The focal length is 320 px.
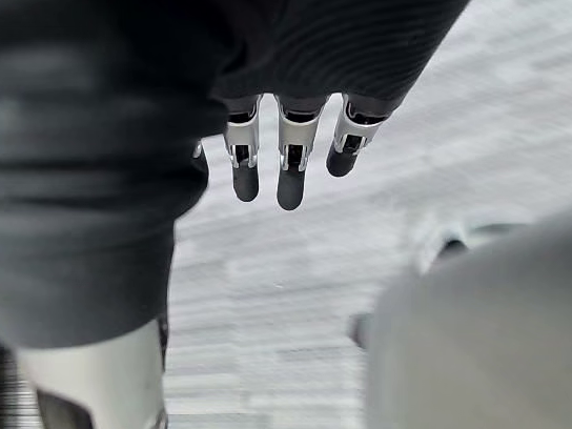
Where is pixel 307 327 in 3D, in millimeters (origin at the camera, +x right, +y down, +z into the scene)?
(38, 203, 569)

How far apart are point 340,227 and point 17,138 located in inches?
21.94

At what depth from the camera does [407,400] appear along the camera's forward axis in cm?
15.9

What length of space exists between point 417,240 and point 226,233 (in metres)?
0.359

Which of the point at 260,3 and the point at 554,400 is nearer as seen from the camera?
the point at 260,3

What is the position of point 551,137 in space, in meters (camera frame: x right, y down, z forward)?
(0.402, -0.117, 0.506)

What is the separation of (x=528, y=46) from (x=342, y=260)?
1.517ft

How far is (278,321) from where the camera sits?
0.588 metres

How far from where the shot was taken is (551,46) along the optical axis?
20.86 inches

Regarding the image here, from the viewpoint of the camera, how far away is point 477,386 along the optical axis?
5.90 inches

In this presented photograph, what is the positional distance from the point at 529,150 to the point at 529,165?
2.4 cm

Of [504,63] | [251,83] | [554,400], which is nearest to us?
[251,83]

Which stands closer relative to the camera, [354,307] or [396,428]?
[396,428]

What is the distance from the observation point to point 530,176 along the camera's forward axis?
50.4 cm

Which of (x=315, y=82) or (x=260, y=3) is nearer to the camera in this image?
(x=260, y=3)

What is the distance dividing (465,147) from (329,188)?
227 millimetres

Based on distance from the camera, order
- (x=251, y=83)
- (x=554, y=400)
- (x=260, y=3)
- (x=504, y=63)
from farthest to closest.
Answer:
(x=504, y=63) → (x=554, y=400) → (x=251, y=83) → (x=260, y=3)

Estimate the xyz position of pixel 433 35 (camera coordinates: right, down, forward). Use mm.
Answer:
(30, -37, 68)

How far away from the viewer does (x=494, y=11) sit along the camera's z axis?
22.28 inches

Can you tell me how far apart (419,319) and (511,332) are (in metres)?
0.038

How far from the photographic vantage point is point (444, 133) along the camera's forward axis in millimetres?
552

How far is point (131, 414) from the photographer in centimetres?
6.0

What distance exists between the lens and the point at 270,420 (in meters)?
0.564
